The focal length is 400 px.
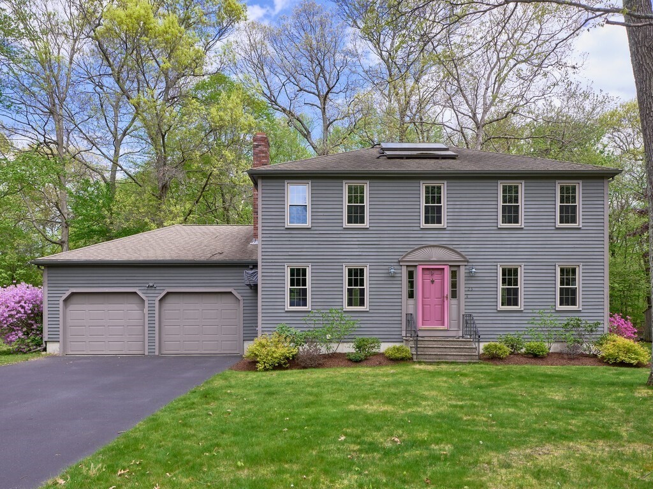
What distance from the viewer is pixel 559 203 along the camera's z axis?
12969mm

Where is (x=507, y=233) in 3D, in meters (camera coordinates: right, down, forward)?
(5.90, -0.35, 13.02)

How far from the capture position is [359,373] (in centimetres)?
1029

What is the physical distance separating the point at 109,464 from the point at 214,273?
29.6 ft

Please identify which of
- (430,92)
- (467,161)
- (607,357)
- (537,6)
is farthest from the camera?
(430,92)

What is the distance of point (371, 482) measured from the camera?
4391 millimetres

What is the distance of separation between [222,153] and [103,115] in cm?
808

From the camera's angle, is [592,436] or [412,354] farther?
[412,354]

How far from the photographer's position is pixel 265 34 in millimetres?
26203

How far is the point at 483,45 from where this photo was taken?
8523mm

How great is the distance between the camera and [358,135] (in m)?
26.0

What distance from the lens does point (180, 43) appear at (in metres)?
21.5

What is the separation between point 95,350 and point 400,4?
1382 cm

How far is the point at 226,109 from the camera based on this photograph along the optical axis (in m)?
21.4

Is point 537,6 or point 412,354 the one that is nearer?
point 537,6

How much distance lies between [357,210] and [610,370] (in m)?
8.25

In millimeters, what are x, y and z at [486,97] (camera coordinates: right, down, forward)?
(9056, -8282, 22516)

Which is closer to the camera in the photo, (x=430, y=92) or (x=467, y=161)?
(x=467, y=161)

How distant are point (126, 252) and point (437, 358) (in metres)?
11.0

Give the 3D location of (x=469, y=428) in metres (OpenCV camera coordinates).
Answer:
(2.17, 2.78, 6.04)

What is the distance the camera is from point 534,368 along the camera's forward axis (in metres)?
10.7

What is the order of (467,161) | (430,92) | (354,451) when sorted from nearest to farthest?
(354,451) < (467,161) < (430,92)

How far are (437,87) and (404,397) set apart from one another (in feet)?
56.7
